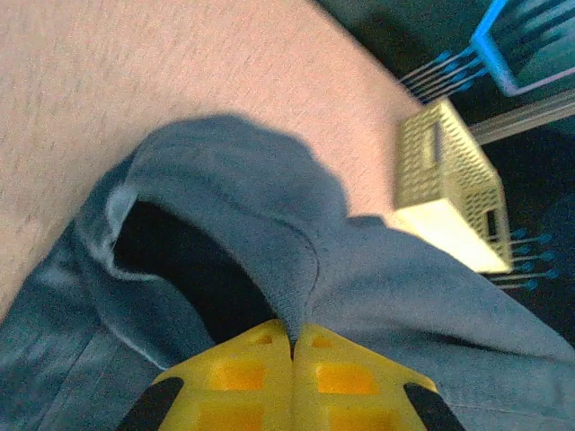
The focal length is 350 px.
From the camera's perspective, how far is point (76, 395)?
7.89 inches

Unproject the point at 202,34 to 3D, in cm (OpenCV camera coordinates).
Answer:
(-8.4, -17.9, 34.4)

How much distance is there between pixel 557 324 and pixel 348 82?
602 mm

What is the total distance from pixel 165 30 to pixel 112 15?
0.05 m

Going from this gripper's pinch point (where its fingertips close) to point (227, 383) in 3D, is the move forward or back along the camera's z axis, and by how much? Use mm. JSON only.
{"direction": "back", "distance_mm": 21}

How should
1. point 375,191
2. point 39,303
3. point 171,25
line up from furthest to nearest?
point 375,191 > point 171,25 > point 39,303

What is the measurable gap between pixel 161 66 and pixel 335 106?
0.26 meters

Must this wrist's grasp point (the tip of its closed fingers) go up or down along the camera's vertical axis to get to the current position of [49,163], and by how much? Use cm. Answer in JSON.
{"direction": "up", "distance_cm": 6.7}

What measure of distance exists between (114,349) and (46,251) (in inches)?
2.91

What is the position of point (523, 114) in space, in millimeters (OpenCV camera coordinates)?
(520, -222, 762)

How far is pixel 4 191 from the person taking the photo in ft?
0.67

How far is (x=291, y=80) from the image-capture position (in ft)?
1.42

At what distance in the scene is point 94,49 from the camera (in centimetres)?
26.3

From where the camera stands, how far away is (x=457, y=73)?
67.2 cm

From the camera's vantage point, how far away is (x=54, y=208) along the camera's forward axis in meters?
0.22

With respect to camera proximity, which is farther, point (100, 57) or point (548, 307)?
point (548, 307)

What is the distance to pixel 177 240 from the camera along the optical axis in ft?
0.78

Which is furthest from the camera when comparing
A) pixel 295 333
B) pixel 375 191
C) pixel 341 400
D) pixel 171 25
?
pixel 375 191

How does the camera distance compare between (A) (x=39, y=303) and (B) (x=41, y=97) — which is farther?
(B) (x=41, y=97)

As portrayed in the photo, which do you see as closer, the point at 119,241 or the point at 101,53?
the point at 119,241

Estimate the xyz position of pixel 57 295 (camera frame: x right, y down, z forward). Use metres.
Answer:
(-0.138, 0.048, 0.207)

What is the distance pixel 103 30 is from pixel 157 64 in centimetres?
4.5

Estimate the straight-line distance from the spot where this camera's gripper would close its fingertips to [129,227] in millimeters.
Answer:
170

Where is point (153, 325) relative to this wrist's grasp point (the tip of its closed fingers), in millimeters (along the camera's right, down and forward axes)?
(-87, 36, 129)

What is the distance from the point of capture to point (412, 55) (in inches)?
24.93

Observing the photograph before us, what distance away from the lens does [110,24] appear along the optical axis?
0.28 m

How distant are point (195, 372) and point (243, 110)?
1.074ft
